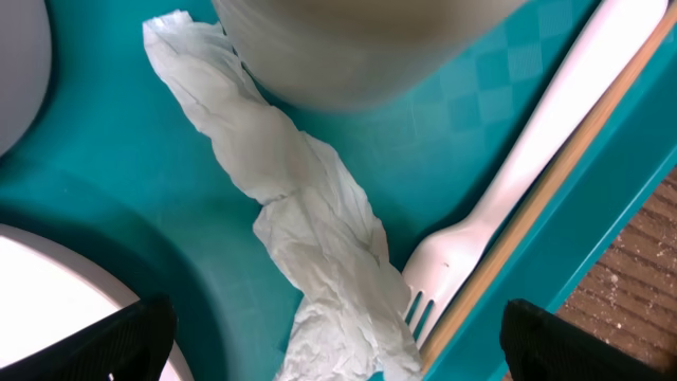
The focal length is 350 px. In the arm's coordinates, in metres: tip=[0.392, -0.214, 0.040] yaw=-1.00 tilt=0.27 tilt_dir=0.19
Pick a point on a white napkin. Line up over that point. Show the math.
White napkin: at (318, 229)
Going straight down, the gripper lands at: (332, 289)
Error right in the image ≈ -0.004 m
Error up in the image ≈ 0.018 m
Image right, in the arm's axes = (cos(yaw), sin(yaw)) = (cos(-1.00), sin(-1.00)) = (0.540, -0.841)
Image up, in the arm's axes = (-sin(yaw), cos(yaw)) = (0.841, 0.540)
Move = error right · image right + error up · image up = -0.004 · (0.540, -0.841) + 0.018 · (0.841, 0.540) = (0.013, 0.013) m
Target = tip + move = (0.392, -0.214) + (0.013, 0.013) = (0.405, -0.201) m
Distance to move = √(0.013² + 0.013²) = 0.018 m
Already lined up (within 0.02 m)? 0.018 < 0.02, so yes
